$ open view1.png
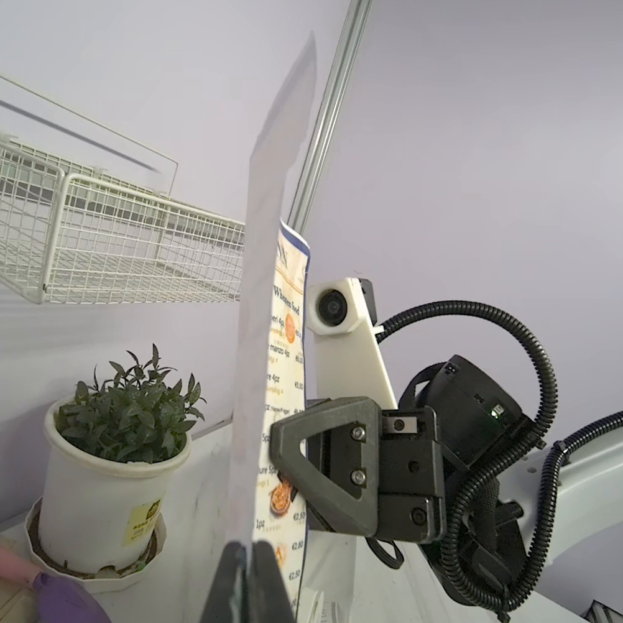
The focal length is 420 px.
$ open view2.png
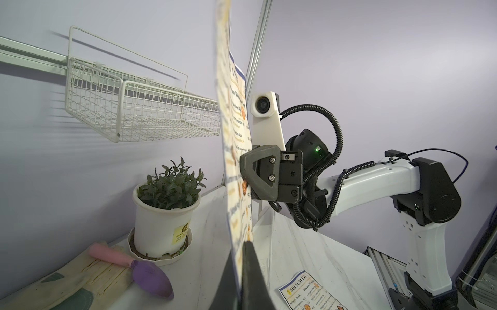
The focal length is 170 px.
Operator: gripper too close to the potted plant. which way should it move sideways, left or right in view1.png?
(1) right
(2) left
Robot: (1) right
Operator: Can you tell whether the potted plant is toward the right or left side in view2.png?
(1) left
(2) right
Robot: (1) left
